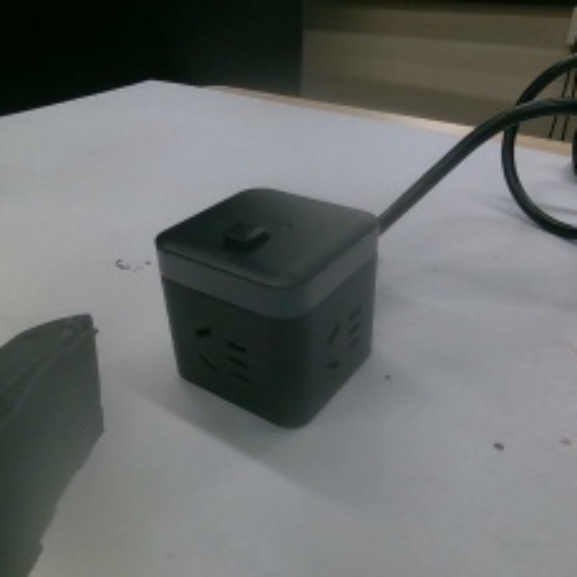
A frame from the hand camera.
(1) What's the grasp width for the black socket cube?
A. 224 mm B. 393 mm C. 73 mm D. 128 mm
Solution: C
